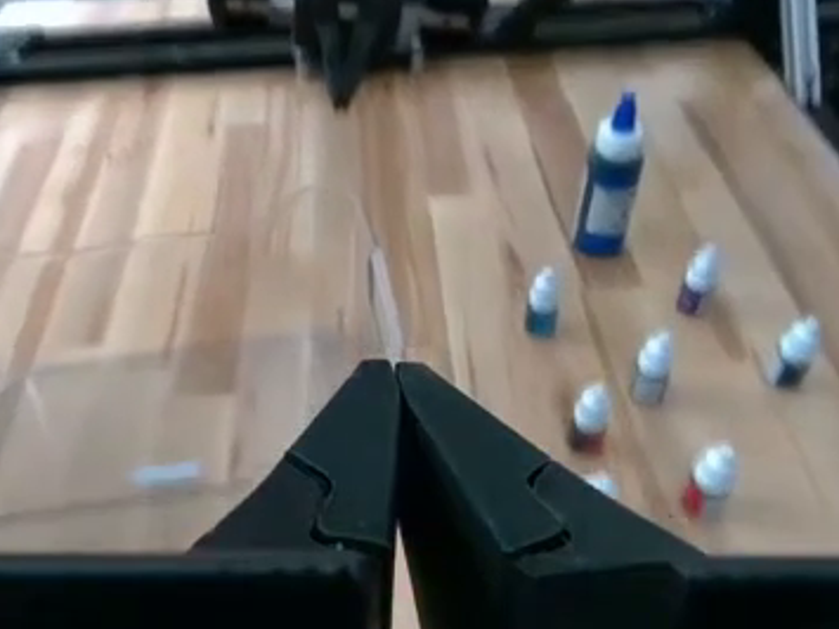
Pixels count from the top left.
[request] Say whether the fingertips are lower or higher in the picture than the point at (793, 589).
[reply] Higher.
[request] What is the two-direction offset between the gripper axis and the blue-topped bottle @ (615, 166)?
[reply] 0.162 m to the right, 0.046 m down.
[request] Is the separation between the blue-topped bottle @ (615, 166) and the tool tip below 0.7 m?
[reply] Yes.
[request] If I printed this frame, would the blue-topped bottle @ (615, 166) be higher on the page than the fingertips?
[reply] Yes.
